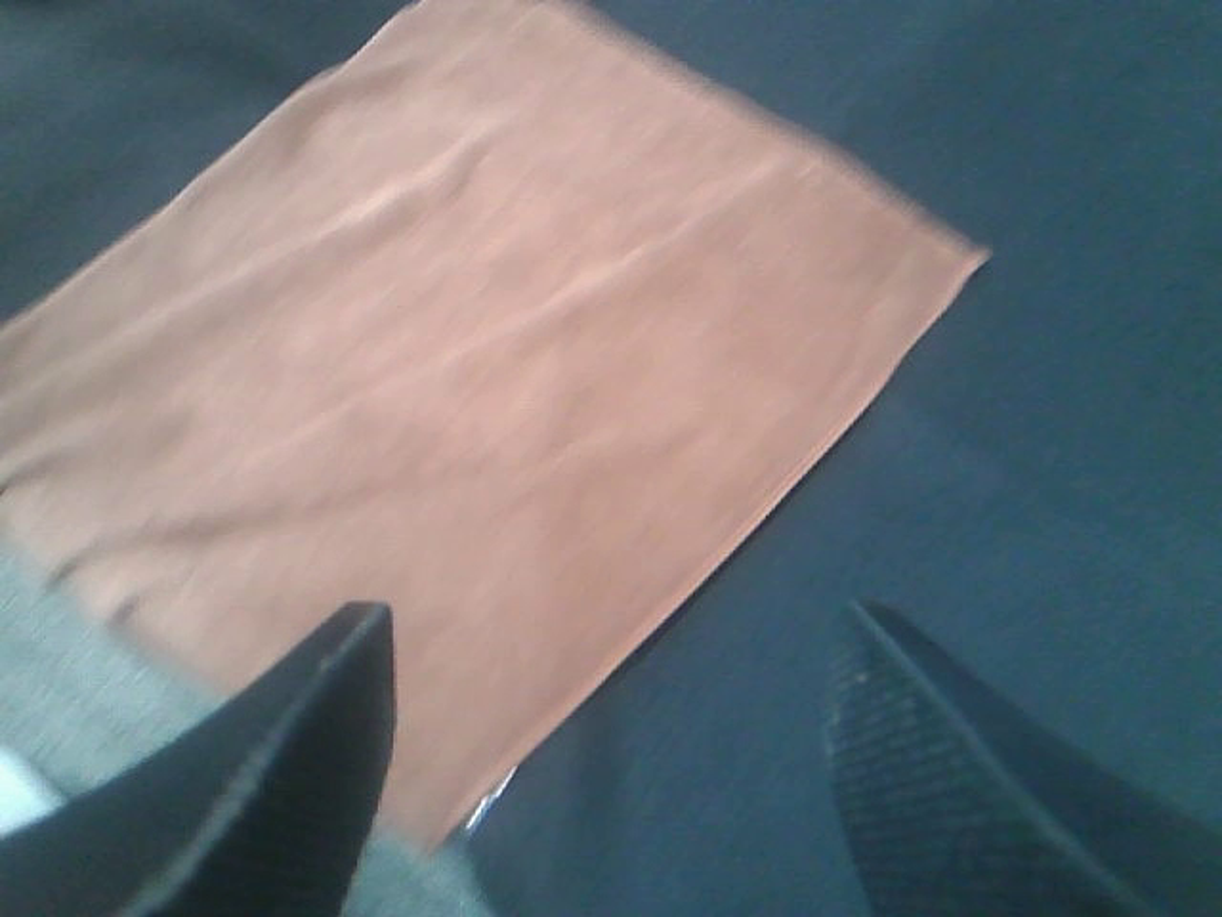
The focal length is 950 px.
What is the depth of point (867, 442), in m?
0.376
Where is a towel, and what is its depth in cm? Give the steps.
Pixel: (480, 362)
Edges: (164, 657), (702, 81)
Span in pixels = sqrt((702 - 164)^2 + (657 - 81)^2) = 788 px
Actual span ≈ 32.9 cm
Depth = focal length * actual span / span in pixels = 950 * 32.9 / 788 = 39.7 cm
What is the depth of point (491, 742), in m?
0.326
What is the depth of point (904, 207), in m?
0.422
